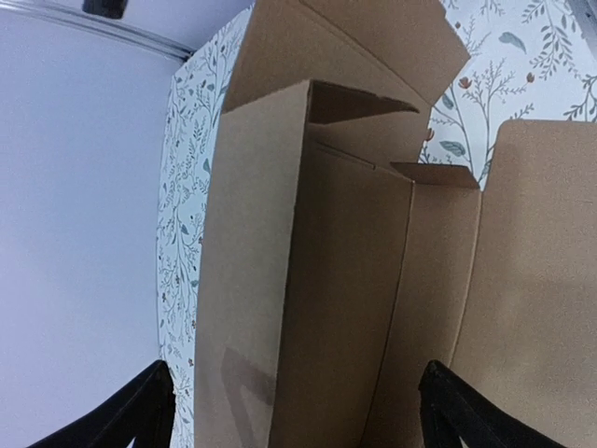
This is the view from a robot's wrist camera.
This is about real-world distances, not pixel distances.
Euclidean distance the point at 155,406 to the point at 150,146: 63 cm.
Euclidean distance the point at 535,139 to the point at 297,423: 27 cm.
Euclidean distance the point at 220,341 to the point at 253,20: 13 cm.
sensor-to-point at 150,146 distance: 62 cm.
